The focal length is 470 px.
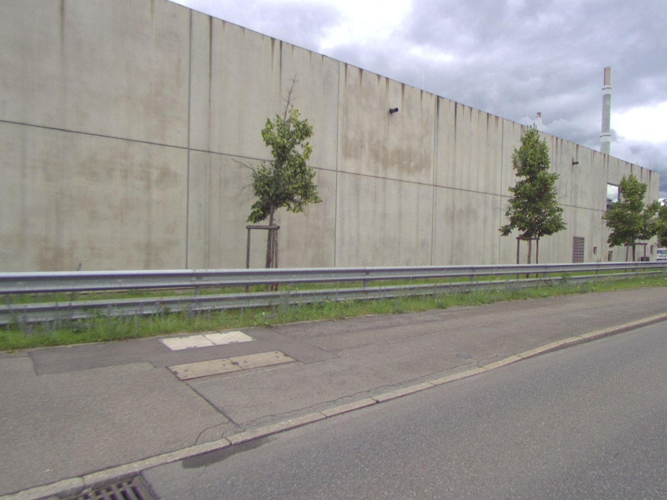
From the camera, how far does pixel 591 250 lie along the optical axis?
2928cm

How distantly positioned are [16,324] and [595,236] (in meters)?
31.0

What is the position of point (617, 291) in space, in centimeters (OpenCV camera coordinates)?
(930, 131, 1511)

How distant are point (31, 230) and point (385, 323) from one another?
8.15 meters

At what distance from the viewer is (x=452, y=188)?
20.2 metres

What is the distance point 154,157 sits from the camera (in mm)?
12442

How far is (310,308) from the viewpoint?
947 cm

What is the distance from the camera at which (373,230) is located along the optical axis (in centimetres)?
1737

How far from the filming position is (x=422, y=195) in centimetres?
1900

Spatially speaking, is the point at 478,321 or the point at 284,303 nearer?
the point at 284,303

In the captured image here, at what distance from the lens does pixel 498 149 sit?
881 inches

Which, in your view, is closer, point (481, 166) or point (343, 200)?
point (343, 200)

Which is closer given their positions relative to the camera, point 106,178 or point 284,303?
point 284,303

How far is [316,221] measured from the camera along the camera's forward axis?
1577 centimetres

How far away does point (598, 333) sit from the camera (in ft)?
27.3

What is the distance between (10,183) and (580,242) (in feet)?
93.0

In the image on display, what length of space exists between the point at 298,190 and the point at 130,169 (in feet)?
14.5

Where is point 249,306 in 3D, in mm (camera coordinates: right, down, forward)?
(-1577, 1021, 9029)

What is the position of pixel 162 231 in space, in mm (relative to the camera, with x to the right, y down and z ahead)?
(-4475, -462, 12660)

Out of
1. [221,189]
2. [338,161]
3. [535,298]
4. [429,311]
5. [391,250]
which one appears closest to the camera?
[429,311]

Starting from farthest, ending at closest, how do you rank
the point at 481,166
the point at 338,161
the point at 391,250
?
the point at 481,166
the point at 391,250
the point at 338,161

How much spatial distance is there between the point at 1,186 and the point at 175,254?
13.2ft

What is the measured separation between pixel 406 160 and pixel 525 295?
7448 mm
